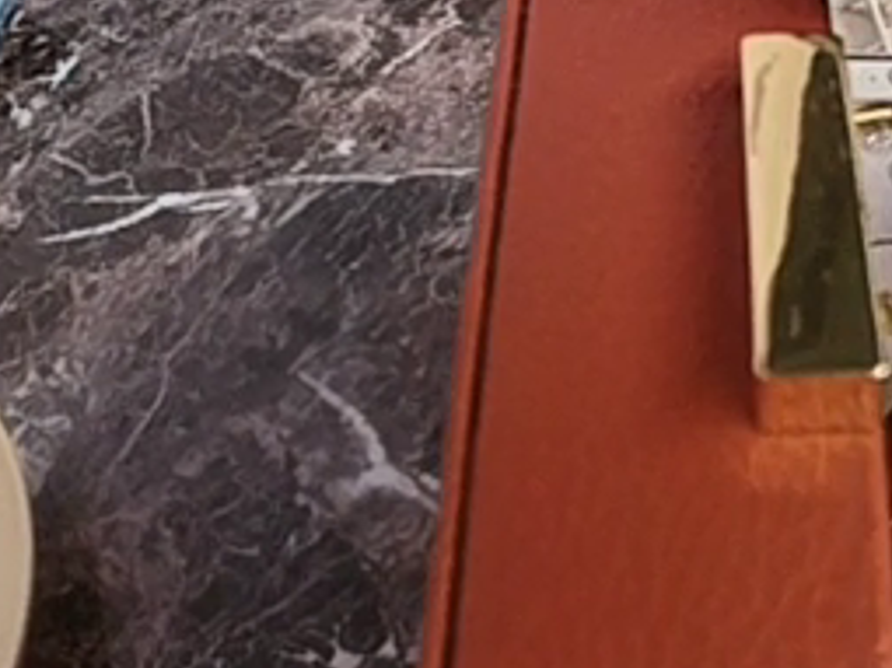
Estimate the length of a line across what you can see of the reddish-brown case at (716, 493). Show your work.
Real size ≈ 2.7 cm
Endpoints: (449, 493), (886, 493)
Size in pixels = 886 − 449 = 437 px
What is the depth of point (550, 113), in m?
0.090
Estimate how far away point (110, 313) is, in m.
0.372
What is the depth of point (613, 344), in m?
0.079
